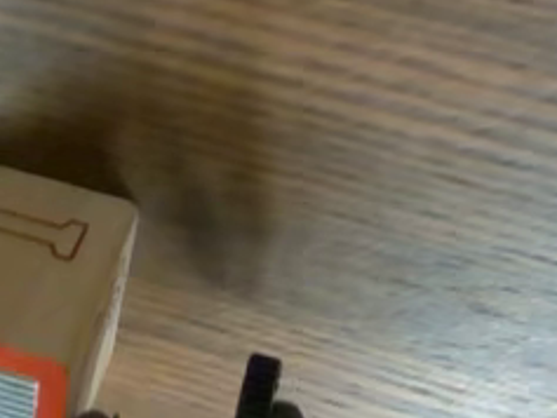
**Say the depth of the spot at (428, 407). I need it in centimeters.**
11.6 centimeters.

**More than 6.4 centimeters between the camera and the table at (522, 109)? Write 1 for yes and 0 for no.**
1

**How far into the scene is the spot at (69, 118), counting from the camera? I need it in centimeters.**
9.4 centimeters.

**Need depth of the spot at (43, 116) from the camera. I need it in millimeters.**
94 millimeters.

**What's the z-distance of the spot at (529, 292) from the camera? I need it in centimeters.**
10.3 centimeters.

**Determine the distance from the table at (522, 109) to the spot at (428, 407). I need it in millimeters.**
48 millimeters.

